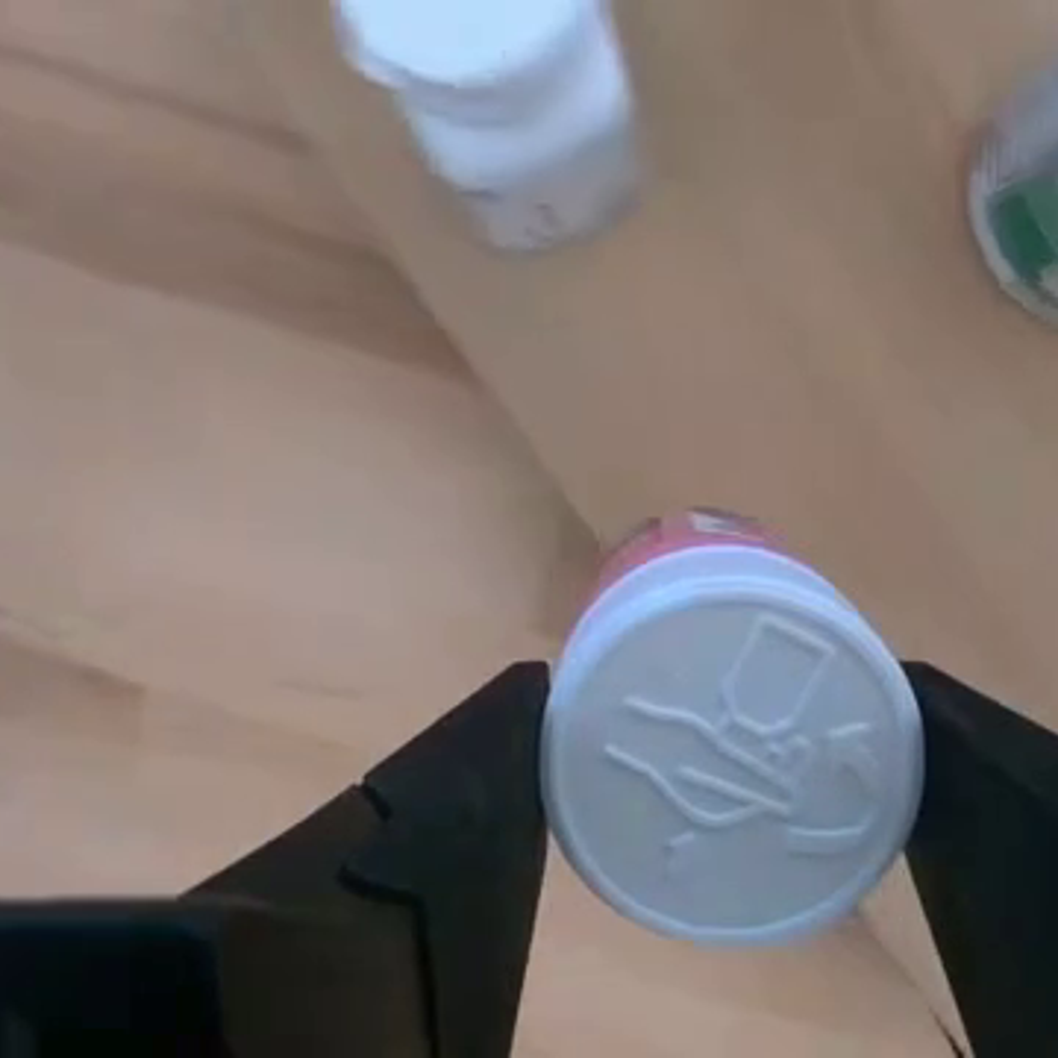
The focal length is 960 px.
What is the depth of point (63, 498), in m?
0.274
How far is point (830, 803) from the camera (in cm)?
9.3
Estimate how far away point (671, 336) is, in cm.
22.4
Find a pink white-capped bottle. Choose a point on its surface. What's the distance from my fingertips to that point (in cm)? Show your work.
Where the fingertips would meet: pixel (730, 698), depth ≈ 10.9 cm
Pink white-capped bottle: pixel (727, 747), depth ≈ 9.1 cm
Ahead = object depth - fingertip depth = 9.1 - 10.9 = -1.8 cm
Right of the fingertips ≈ -0.2 cm
Down from the fingertips ≈ 0.2 cm
Total distance = √(ahead² + right² + down²) = √((-1.8)² + (-0.2)² + 0.2²) = 1.8 cm
